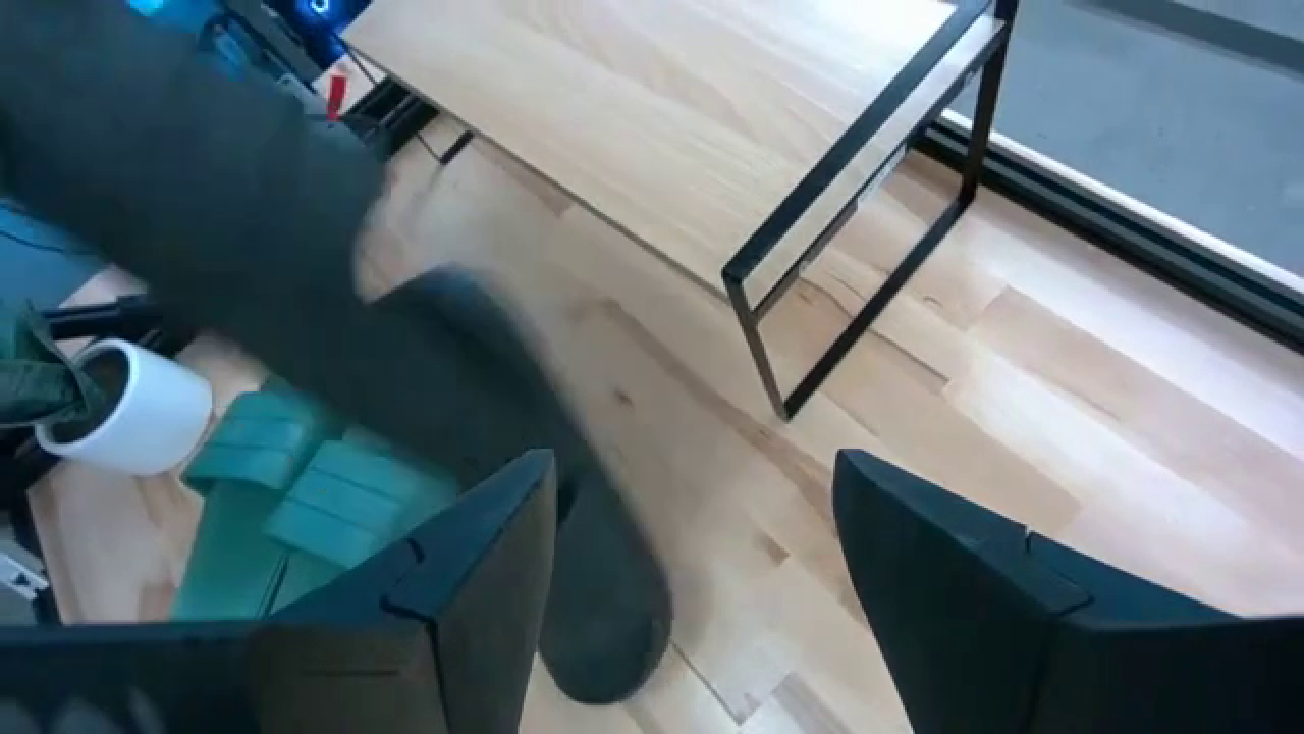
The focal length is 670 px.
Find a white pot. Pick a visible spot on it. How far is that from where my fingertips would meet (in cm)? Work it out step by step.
Where the fingertips would meet: pixel (712, 482), depth ≈ 10.9 cm
White pot: pixel (147, 435), depth ≈ 53.1 cm
Forward = object depth − fingertip depth = 53.1 − 10.9 = 42.2 cm
Right of the fingertips ≈ -41.5 cm
Down from the fingertips ≈ 3.5 cm
Total distance = √(forward² + right² + down²) = √(42.2² + (-41.5)² + 3.5²) = 59.3 cm
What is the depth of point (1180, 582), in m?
0.337
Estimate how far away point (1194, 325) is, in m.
0.385
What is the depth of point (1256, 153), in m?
1.220
